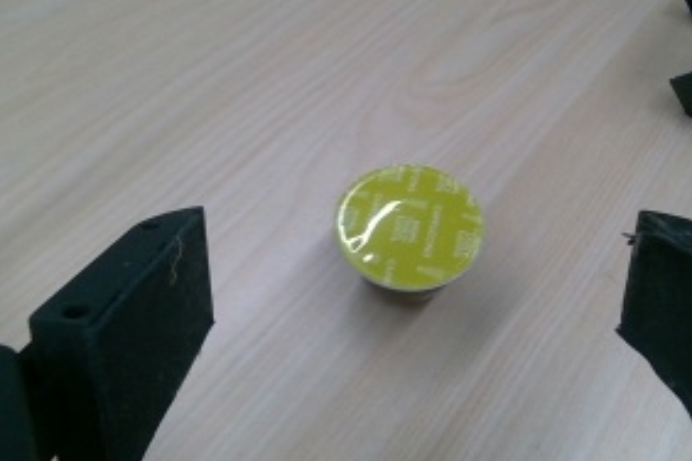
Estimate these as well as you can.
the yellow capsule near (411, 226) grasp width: 0.052 m
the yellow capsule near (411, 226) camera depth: 0.190 m
